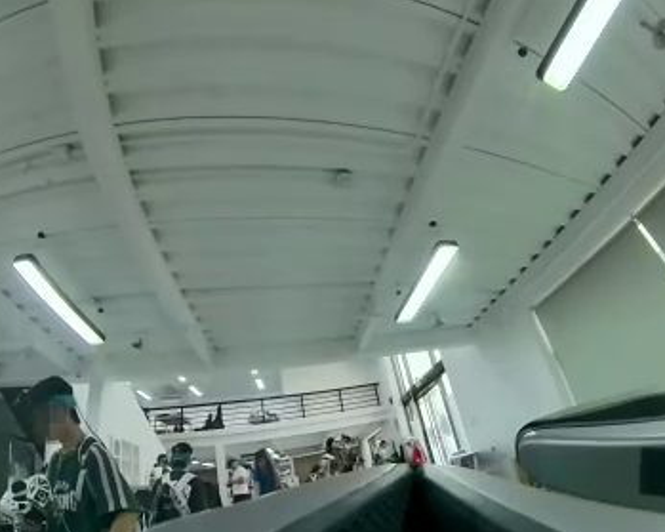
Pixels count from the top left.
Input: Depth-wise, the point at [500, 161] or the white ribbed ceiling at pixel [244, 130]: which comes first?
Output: the white ribbed ceiling at pixel [244, 130]
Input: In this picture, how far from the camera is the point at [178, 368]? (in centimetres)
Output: Approximately 393.8 centimetres.
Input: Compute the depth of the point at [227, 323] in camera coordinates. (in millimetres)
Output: 3563 millimetres or so.
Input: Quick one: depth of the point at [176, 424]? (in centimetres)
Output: I'd estimate 587.6 centimetres.
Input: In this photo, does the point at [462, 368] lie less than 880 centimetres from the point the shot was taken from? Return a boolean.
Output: True
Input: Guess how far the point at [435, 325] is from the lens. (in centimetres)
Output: Somewhere near 436.1 centimetres.
